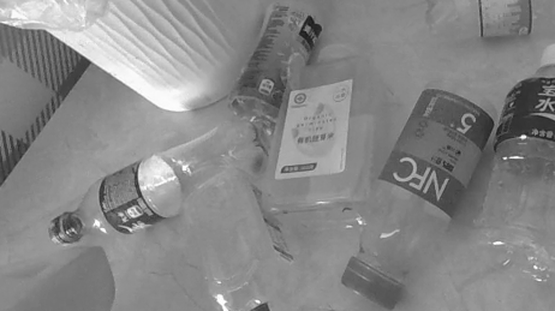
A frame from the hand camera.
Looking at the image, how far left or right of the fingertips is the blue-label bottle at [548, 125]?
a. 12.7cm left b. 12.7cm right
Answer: b
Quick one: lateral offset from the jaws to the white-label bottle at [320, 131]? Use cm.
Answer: 1.7cm left
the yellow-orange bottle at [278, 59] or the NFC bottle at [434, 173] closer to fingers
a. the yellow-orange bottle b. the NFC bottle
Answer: b
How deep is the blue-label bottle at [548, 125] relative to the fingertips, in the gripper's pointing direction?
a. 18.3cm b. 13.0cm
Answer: a
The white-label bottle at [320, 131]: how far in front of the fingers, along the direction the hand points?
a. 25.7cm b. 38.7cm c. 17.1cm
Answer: a
